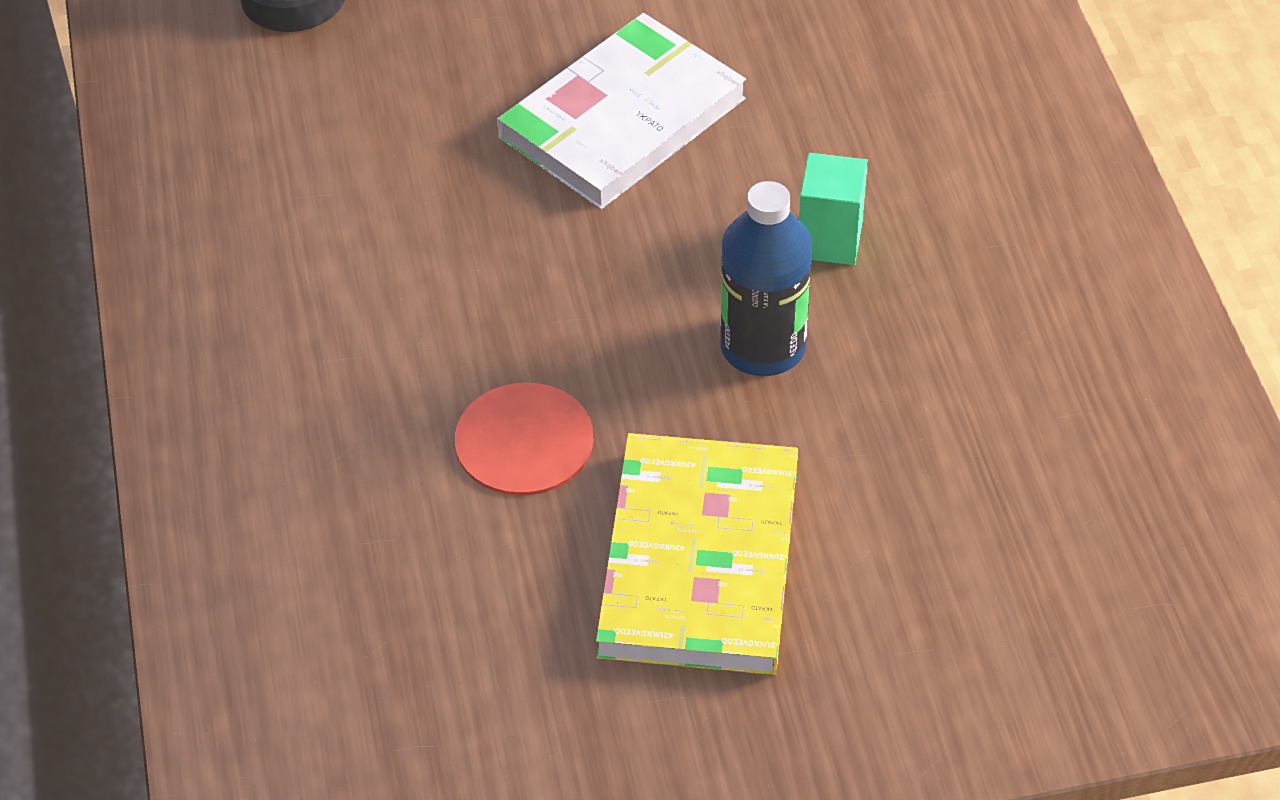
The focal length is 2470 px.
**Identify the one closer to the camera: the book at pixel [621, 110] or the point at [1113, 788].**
That's the point at [1113, 788].

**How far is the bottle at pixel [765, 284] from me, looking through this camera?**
Estimated at 1.78 meters.

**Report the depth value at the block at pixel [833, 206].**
The depth is 1.88 meters.

